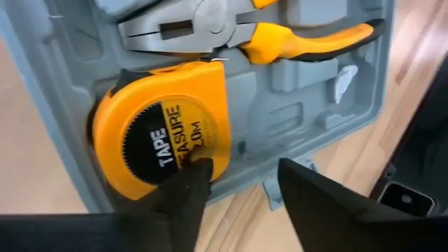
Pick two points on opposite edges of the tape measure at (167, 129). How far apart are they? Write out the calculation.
Physical size ≈ 5.3 cm
Opposite edges: (93, 140), (229, 121)
Apparent size = √((229 - 93)² + (140 - 121)²) = 137 px
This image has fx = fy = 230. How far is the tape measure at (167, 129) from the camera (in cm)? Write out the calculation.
Distance from the camera = focal length · physical size / apparent size = 230 · 5.3 / 137 = 8.9 cm
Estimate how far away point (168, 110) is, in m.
0.087
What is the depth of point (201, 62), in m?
0.092
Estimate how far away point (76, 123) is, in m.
0.079
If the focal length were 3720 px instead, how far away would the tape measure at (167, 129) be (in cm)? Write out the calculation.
Distance from the camera = focal length · physical size / apparent size = 3720 · 5.3 / 137 = 143.9 cm
